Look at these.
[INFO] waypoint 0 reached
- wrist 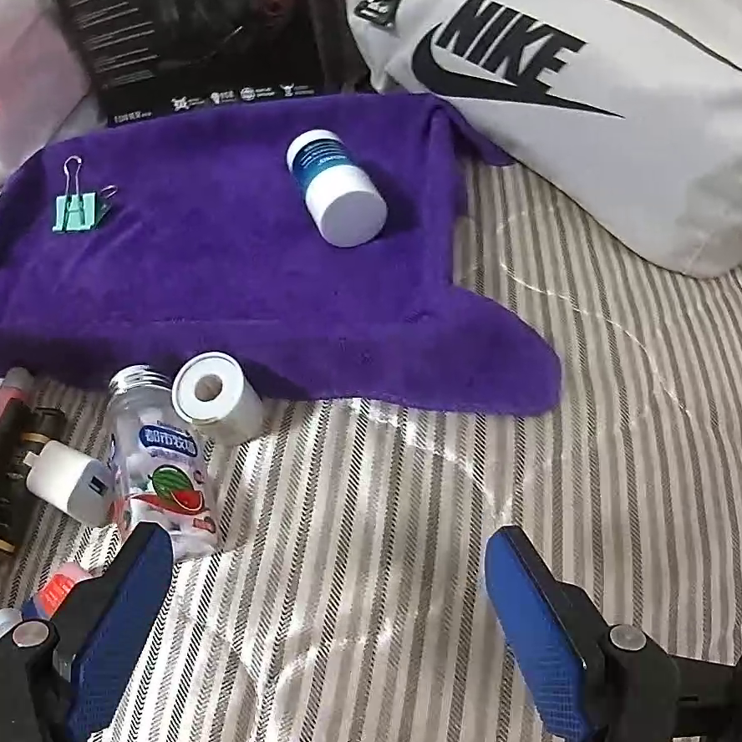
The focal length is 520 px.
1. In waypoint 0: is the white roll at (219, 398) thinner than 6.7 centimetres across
yes
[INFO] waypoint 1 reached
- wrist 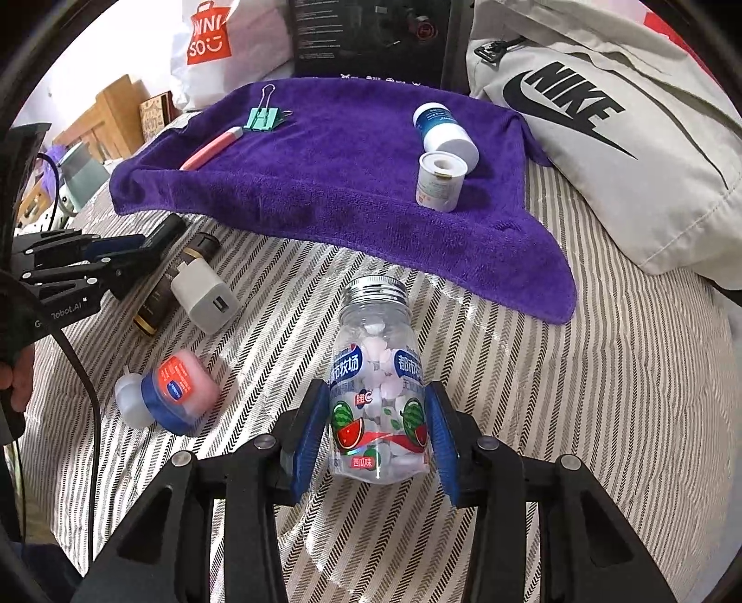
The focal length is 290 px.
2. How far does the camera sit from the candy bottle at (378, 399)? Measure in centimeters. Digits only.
9
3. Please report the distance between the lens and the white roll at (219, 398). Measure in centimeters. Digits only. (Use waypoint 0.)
19
